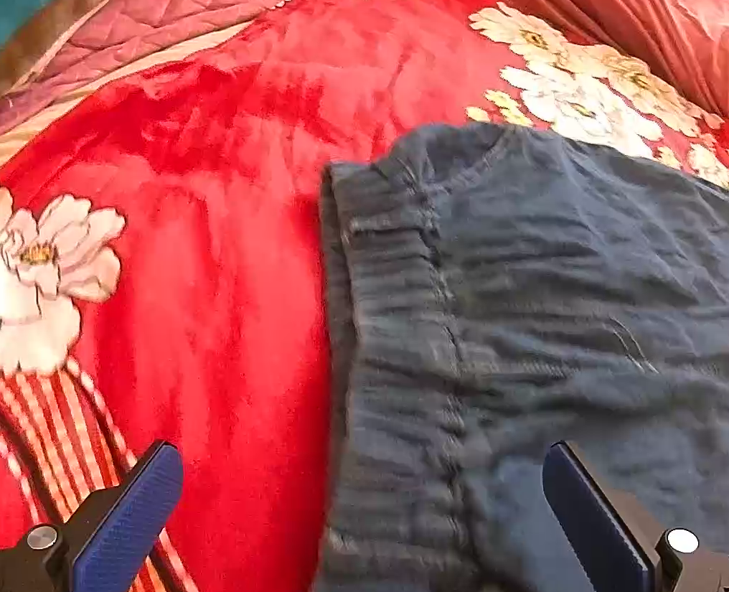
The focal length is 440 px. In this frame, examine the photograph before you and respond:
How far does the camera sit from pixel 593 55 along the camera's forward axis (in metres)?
0.422

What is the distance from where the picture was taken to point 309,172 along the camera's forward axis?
222 millimetres

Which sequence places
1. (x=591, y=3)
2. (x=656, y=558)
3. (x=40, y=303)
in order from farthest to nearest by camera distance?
1. (x=591, y=3)
2. (x=40, y=303)
3. (x=656, y=558)

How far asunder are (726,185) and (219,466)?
0.492 meters

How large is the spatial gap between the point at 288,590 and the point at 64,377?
0.105 meters

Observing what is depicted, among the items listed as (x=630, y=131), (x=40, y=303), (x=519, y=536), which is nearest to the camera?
(x=519, y=536)

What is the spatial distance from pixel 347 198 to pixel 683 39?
571 mm

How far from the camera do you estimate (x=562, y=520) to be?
0.294ft

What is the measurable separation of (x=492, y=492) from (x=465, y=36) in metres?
0.413

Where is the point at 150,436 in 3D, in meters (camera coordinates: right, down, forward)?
(-0.069, 0.044, 0.125)

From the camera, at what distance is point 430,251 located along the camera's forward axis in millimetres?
180

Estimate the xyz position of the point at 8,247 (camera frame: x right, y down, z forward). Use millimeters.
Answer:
(-174, -28, 165)

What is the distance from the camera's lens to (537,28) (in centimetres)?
43.3

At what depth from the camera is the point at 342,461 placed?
11.6cm

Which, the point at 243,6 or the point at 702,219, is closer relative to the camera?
the point at 702,219

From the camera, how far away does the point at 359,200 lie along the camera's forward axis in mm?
192

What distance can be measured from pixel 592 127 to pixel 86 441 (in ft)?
1.269

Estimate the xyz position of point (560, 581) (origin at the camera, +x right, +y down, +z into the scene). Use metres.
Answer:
(0.055, 0.077, 0.094)

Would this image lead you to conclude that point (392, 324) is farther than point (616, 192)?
No

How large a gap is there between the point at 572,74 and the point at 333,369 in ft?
1.318

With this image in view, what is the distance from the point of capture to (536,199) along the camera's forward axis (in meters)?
0.202

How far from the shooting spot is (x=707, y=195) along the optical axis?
27.0 cm

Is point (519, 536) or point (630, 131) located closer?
point (519, 536)
